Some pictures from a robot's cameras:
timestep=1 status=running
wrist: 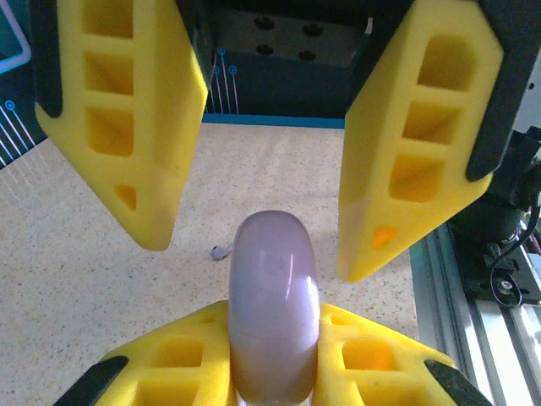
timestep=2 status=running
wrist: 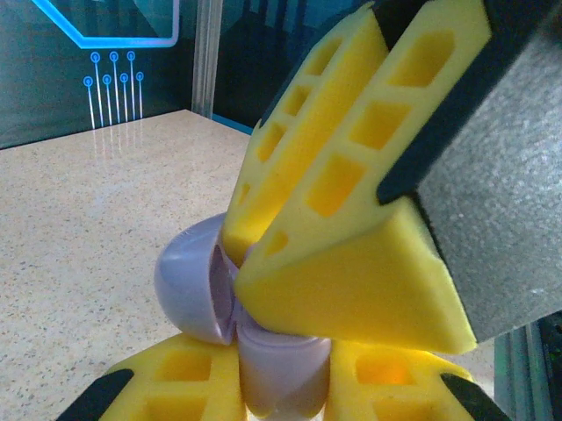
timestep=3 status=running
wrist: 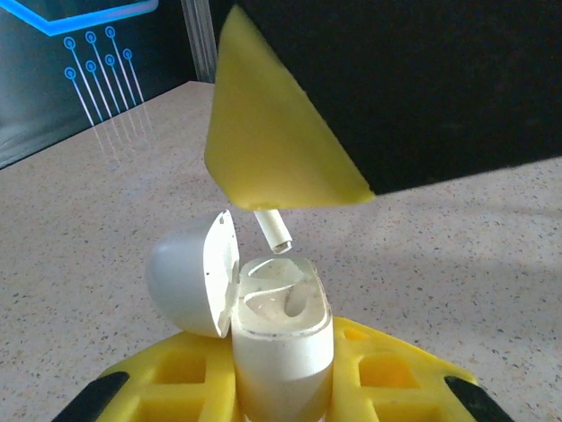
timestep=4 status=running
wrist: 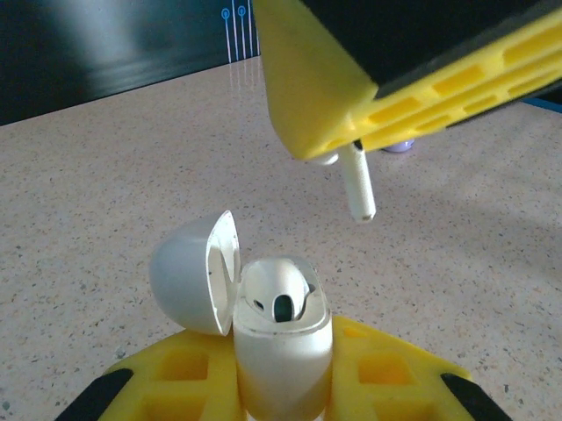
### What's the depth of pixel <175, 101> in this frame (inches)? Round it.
around 21 in

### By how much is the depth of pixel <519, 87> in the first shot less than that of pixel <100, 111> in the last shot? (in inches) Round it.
17 in

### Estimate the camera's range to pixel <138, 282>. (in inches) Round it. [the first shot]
around 15 in

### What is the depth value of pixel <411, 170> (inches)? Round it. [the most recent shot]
around 15 in

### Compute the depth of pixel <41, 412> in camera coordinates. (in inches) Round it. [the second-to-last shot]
around 9 in

